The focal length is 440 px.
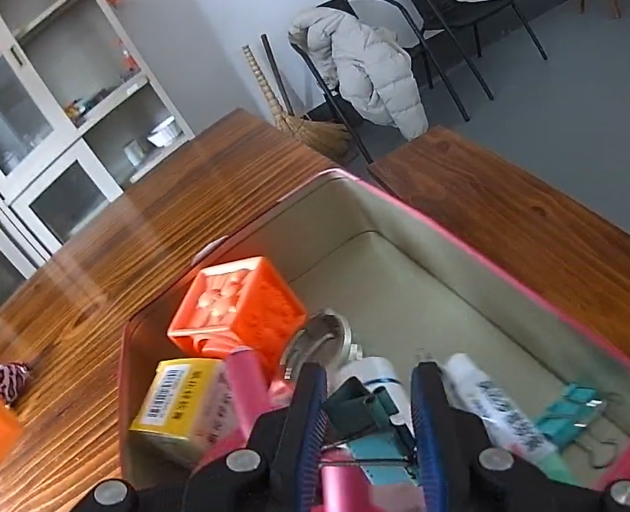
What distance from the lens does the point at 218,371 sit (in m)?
0.20

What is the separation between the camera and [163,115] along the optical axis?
1901mm

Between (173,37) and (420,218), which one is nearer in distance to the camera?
(420,218)

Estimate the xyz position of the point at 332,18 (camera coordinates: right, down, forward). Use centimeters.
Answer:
(5.1, -100.1, 168.7)

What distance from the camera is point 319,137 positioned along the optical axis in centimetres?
210.8

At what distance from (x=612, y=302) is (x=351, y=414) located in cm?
53.4

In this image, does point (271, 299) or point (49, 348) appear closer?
point (271, 299)

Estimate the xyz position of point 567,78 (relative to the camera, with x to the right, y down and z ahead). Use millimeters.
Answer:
(1175, -859, 1741)

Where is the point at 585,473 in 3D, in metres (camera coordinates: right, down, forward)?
(0.098, 0.081, 0.127)

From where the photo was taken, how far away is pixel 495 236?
689 millimetres

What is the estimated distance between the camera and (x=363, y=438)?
0.11 metres

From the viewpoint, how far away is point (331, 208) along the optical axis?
0.30 metres

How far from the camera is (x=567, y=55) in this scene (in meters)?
1.90

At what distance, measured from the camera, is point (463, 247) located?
17.4 centimetres

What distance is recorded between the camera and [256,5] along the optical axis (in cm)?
188.8

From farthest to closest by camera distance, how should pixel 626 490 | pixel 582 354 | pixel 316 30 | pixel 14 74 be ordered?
pixel 316 30, pixel 14 74, pixel 582 354, pixel 626 490

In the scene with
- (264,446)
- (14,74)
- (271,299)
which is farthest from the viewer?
(14,74)

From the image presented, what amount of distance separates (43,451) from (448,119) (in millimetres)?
2031

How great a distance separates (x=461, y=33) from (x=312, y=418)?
268.1 cm

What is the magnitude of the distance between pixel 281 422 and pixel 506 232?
26.63 inches

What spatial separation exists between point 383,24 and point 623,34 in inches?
54.03

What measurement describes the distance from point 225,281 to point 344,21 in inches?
68.46

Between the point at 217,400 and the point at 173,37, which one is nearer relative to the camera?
the point at 217,400
